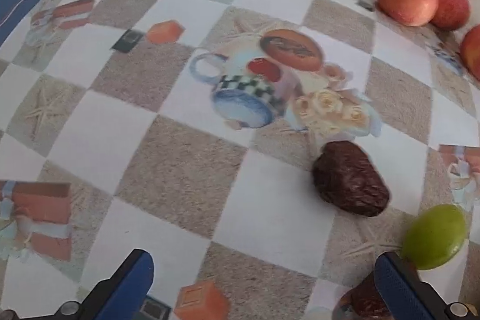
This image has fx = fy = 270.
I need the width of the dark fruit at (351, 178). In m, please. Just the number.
0.036
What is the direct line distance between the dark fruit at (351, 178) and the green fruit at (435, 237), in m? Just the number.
0.068
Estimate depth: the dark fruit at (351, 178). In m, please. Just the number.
0.137
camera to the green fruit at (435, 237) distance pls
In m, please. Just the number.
0.133
